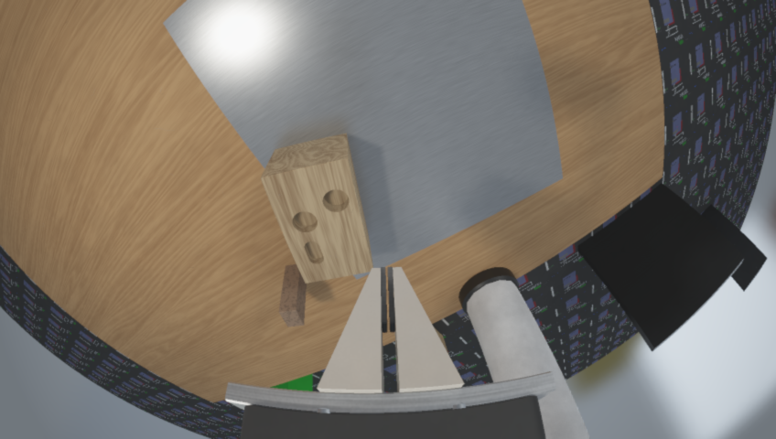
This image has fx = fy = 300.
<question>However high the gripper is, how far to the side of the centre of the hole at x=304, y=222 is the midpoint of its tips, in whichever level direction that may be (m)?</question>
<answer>0.076</answer>
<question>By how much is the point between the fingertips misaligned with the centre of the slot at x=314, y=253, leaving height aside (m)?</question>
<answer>0.102</answer>
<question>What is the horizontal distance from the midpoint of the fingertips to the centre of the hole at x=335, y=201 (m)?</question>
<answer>0.046</answer>
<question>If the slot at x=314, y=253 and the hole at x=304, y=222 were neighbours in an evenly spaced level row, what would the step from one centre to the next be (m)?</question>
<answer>0.033</answer>
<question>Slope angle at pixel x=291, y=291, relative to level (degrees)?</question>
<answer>90</answer>
